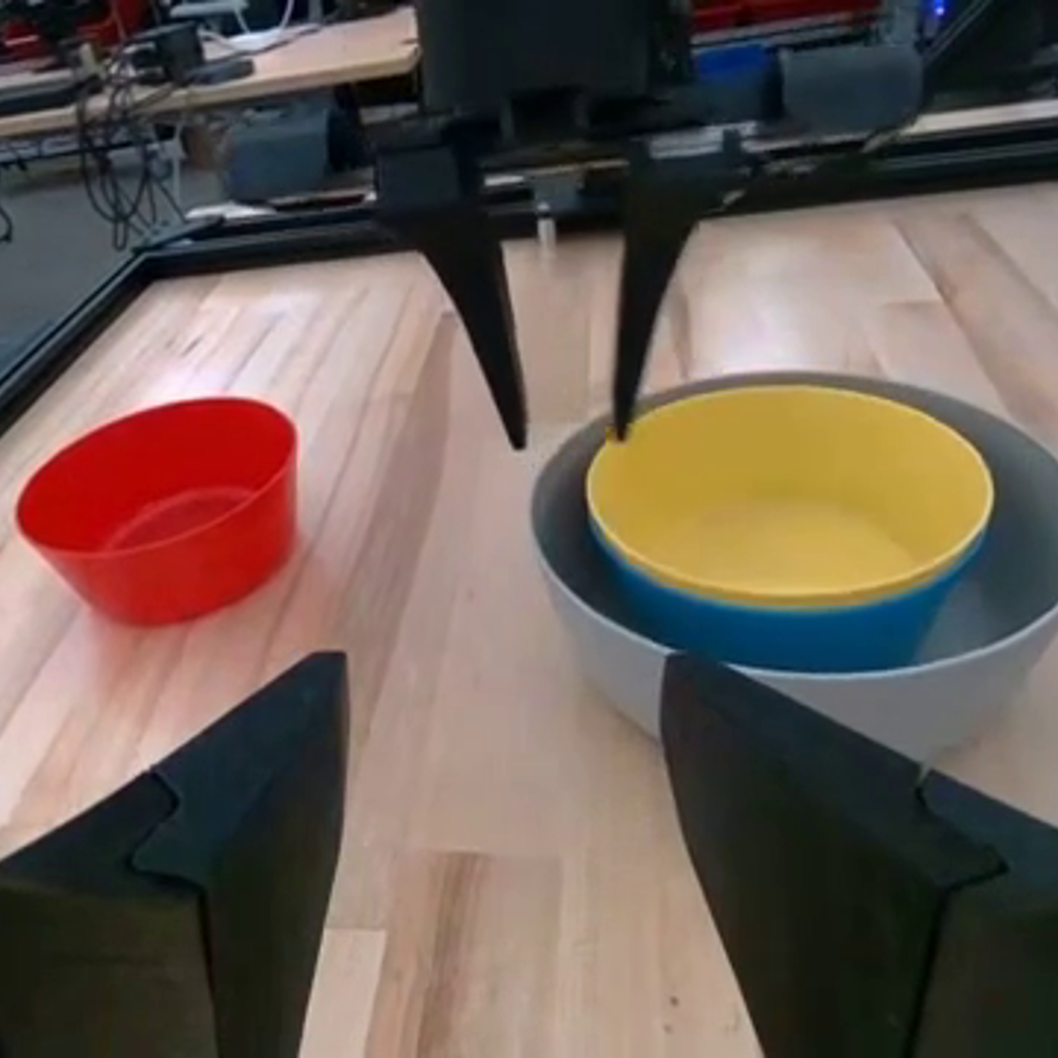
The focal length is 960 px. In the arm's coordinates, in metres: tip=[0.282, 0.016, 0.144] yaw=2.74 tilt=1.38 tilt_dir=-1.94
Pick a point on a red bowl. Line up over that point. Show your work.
Red bowl: pixel (160, 501)
Where the gripper would land: below the picture
Error right in the picture ≈ -0.153 m
Error up in the picture ≈ 0.302 m
Picture right, in the arm's axes = (cos(yaw), sin(yaw)) = (cos(2.74), sin(2.74)) = (-0.920, 0.391)
Picture up, in the arm's axes = (-sin(yaw), cos(yaw)) = (-0.391, -0.920)
Move = error right * picture right + error up * picture up = -0.153 * (-0.920, 0.391) + 0.302 * (-0.391, -0.920) = (0.023, -0.338) m
Goal = tip + move = (0.282, 0.016) + (0.023, -0.338) = (0.305, -0.322) m
Length of the move = sqrt(0.023^2 + (-0.338)^2) = 0.339 m
Lined up already (within 0.02 m)? 0.339 >= 0.02, so no
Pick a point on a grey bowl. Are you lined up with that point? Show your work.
Grey bowl: pixel (918, 706)
Where the gripper would land: below the picture
Error right in the picture ≈ 0.098 m
Error up in the picture ≈ 0.095 m
Picture right, in the arm's axes = (cos(yaw), sin(yaw)) = (cos(2.74), sin(2.74)) = (-0.920, 0.391)
Picture up, in the arm's axes = (-sin(yaw), cos(yaw)) = (-0.391, -0.920)
Move = error right * picture right + error up * picture up = 0.098 * (-0.920, 0.391) + 0.095 * (-0.391, -0.920) = (-0.127, -0.049) m
Goal = tip + move = (0.282, 0.016) + (-0.127, -0.049) = (0.155, -0.033) m
Length of the move = sqrt((-0.127)^2 + (-0.049)^2) = 0.136 m
Lined up (within 0.02 m)? 0.136 >= 0.02, so no
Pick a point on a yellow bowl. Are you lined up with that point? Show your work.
Yellow bowl: pixel (792, 498)
Where the gripper would land: below the picture
Error right in the picture ≈ 0.105 m
Error up in the picture ≈ 0.214 m
Picture right, in the arm's axes = (cos(yaw), sin(yaw)) = (cos(2.74), sin(2.74)) = (-0.920, 0.391)
Picture up, in the arm's axes = (-sin(yaw), cos(yaw)) = (-0.391, -0.920)
Move = error right * picture right + error up * picture up = 0.105 * (-0.920, 0.391) + 0.214 * (-0.391, -0.920) = (-0.180, -0.156) m
Goal = tip + move = (0.282, 0.016) + (-0.180, -0.156) = (0.102, -0.140) m
Length of the move = sqrt((-0.180)^2 + (-0.156)^2) = 0.238 m
Lined up (within 0.02 m)? 0.238 >= 0.02, so no
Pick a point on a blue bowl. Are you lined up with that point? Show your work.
Blue bowl: pixel (865, 636)
Where the gripper would land: below the picture
Error right in the picture ≈ 0.094 m
Error up in the picture ≈ 0.121 m
Picture right, in the arm's axes = (cos(yaw), sin(yaw)) = (cos(2.74), sin(2.74)) = (-0.920, 0.391)
Picture up, in the arm's axes = (-sin(yaw), cos(yaw)) = (-0.391, -0.920)
Move = error right * picture right + error up * picture up = 0.094 * (-0.920, 0.391) + 0.121 * (-0.391, -0.920) = (-0.134, -0.075) m
Goal = tip + move = (0.282, 0.016) + (-0.134, -0.075) = (0.148, -0.059) m
Length of the move = sqrt((-0.134)^2 + (-0.075)^2) = 0.154 m
Lined up (within 0.02 m)? 0.154 >= 0.02, so no
